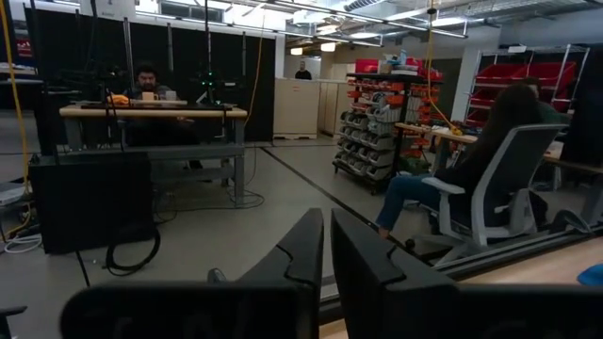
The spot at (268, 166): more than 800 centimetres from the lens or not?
nope
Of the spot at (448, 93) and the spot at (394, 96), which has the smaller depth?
The spot at (394, 96) is nearer.
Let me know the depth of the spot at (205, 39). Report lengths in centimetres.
I'd say 399 centimetres.
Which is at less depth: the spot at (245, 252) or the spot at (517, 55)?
That would be the spot at (245, 252).
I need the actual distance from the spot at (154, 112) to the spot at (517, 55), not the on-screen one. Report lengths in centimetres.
My estimate is 413 centimetres.
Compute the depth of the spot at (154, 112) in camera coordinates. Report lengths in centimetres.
Maybe 221 centimetres.
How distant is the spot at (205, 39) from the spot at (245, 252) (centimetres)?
About 322 centimetres, straight-line.
